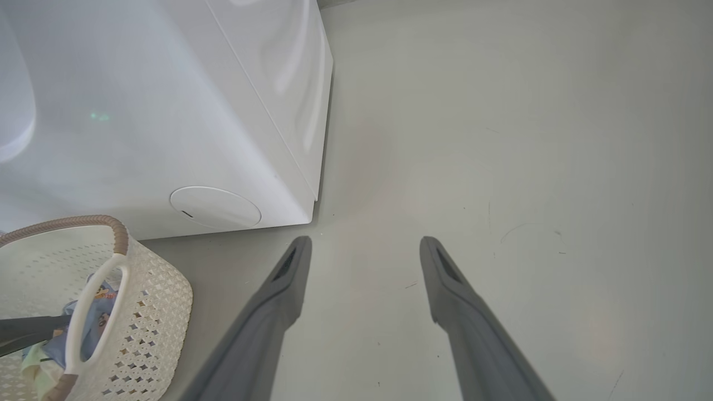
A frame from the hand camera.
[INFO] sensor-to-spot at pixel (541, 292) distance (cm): 29
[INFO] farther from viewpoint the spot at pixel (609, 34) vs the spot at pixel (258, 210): spot at pixel (609, 34)
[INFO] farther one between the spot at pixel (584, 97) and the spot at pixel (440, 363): spot at pixel (584, 97)
